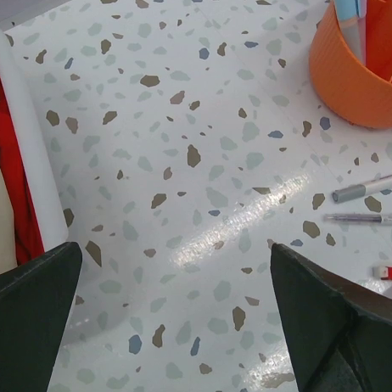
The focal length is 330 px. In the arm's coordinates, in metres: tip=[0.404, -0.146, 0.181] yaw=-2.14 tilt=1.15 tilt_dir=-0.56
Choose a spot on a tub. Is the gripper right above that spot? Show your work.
Tub: at (391, 66)
Spot straight below the gripper: (184, 277)
Gap right in the image ≈ 0.202 m
Gap up in the image ≈ 0.197 m
Image right, in the arm's axes = (cos(yaw), sin(yaw)) = (cos(-2.14), sin(-2.14)) = (-0.539, -0.842)
Image up, in the arm's axes = (-sin(yaw), cos(yaw)) = (0.842, -0.539)
Move = gap right × image right + gap up × image up = 0.202 × (-0.539, -0.842) + 0.197 × (0.842, -0.539) = (0.057, -0.276) m
Goal = tip + move = (0.404, -0.146) + (0.057, -0.276) = (0.461, -0.422) m
Length of the move = √(0.057² + (-0.276)²) = 0.282 m
Lined up (within 0.02 m)? 0.282 ≥ 0.02, so no
